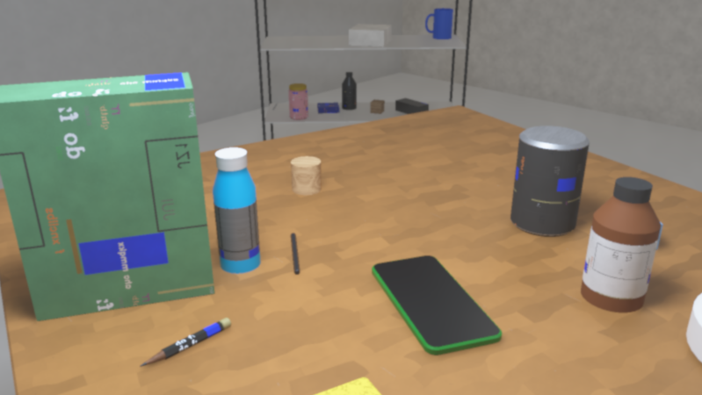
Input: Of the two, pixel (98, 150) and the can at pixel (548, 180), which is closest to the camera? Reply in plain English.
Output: In the depth comparison of pixel (98, 150) and the can at pixel (548, 180), the closer one is pixel (98, 150).
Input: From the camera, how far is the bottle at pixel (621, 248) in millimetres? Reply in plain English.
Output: The camera is separated from the bottle at pixel (621, 248) by 552 mm.
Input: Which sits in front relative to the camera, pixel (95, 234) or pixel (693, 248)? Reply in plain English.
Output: Weighing pixel (95, 234) against pixel (693, 248) for camera distance, the nearer is pixel (95, 234).
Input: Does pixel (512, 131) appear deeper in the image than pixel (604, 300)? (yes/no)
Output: Yes.
